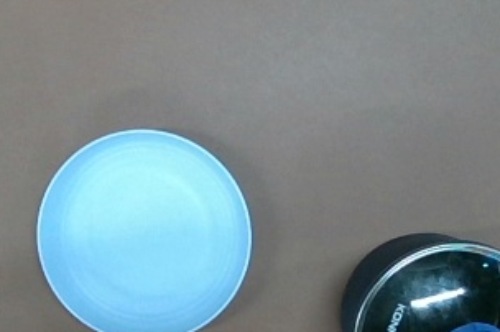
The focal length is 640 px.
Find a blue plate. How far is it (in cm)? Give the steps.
Pixel: (143, 229)
Opposite edges: (38, 236), (250, 236)
Apparent size = 250 - 38 = 212 px
Physical size ≈ 20.0 cm
Depth = focal length * physical size / apparent size = 640 * 20.0 / 212 = 60.4 cm
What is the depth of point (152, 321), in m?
0.621
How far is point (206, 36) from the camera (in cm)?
59.0
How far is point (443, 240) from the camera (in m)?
0.591
